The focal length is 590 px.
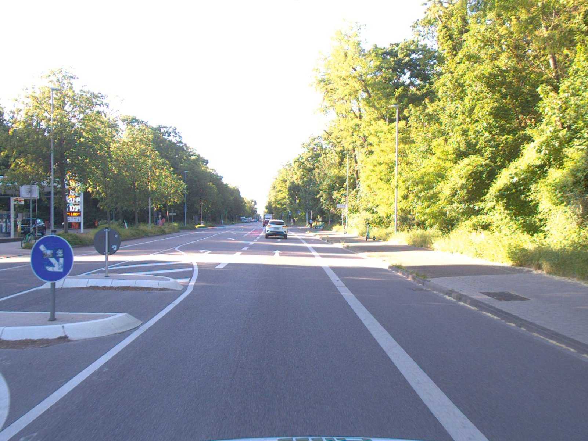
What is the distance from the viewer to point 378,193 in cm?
4626

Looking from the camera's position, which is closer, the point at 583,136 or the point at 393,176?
the point at 583,136

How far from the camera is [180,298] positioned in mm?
11358

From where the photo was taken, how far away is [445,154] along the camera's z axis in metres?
30.0

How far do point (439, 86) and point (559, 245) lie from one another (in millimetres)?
20605

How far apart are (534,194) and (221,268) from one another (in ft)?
37.6

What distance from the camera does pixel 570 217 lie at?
17.1 metres

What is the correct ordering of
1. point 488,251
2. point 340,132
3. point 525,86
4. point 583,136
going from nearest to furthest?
1. point 488,251
2. point 583,136
3. point 525,86
4. point 340,132

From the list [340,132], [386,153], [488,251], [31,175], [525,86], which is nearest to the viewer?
[488,251]

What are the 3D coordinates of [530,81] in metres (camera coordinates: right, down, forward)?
(11.35, -6.36, 28.43)

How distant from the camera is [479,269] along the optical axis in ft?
54.8

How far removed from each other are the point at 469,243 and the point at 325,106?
1594 inches

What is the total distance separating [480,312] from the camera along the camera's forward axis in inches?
403

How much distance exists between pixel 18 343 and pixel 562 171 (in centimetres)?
1651

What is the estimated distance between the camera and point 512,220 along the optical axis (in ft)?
70.4

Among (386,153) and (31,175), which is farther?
(386,153)

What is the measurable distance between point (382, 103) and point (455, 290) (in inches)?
1582

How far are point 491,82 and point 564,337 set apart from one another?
2371 cm

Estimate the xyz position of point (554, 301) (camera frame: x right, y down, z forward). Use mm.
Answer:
(4660, 1389, 10617)

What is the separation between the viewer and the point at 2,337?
7.17m

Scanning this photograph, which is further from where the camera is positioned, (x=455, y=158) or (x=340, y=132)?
(x=340, y=132)

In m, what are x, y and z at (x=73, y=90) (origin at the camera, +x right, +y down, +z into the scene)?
(-13.69, -7.69, 36.78)

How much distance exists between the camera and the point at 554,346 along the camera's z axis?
7.42m
